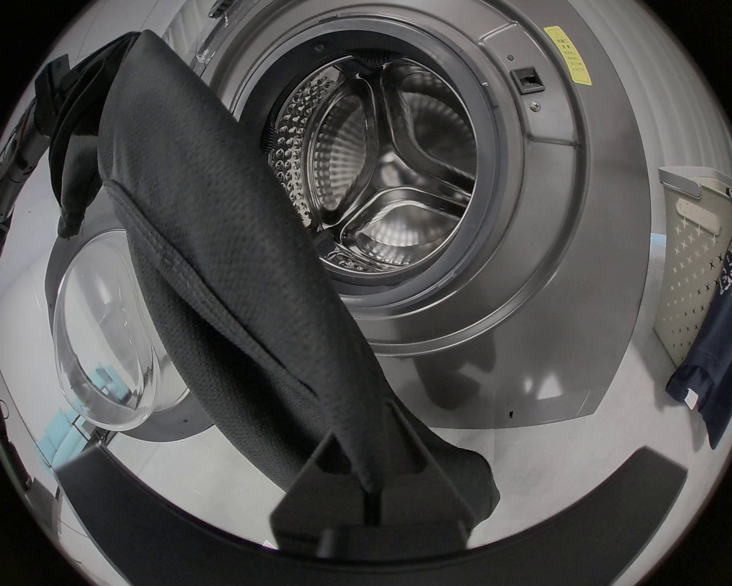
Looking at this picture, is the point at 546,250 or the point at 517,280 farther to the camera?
the point at 517,280

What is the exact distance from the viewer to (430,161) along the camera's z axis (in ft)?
1.153

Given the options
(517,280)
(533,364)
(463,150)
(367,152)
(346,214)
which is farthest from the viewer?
(346,214)

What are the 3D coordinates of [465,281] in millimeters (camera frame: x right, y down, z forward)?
(95, -11, 176)

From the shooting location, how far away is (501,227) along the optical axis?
0.456 ft

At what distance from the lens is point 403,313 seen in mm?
223

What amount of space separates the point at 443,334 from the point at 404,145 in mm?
379

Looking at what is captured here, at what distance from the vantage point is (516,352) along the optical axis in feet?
0.603

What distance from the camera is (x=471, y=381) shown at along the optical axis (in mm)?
231

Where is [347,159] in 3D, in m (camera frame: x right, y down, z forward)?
(-0.047, -0.325, 0.426)

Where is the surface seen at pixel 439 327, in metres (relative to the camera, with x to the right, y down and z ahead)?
(0.083, 0.039, 0.215)

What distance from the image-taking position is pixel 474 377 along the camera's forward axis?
0.226 meters

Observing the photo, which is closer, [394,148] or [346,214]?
[394,148]

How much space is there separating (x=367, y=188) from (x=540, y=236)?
393 millimetres

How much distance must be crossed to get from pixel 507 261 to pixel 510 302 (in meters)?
0.042

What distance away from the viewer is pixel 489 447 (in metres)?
0.254

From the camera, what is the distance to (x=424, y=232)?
0.449 m

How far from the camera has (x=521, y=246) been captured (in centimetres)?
13.9

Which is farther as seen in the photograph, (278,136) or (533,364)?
(278,136)

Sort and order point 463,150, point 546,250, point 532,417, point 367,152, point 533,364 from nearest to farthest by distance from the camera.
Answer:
point 546,250 → point 533,364 → point 532,417 → point 463,150 → point 367,152

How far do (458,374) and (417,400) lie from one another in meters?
0.102

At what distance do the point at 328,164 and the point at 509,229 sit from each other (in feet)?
1.555
